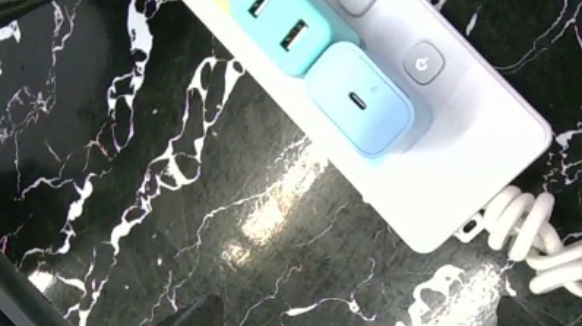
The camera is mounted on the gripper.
In this wrist camera shot, should the teal USB plug @ (278, 9) be moved to the right or to the left to line up with the gripper?
right
To reach the blue plug @ (379, 119) in this image, which way should the teal USB plug @ (278, 9) go vertically?
down
which way does the blue plug @ (379, 119) need to move to get to the teal USB plug @ (278, 9)? left or right?
left
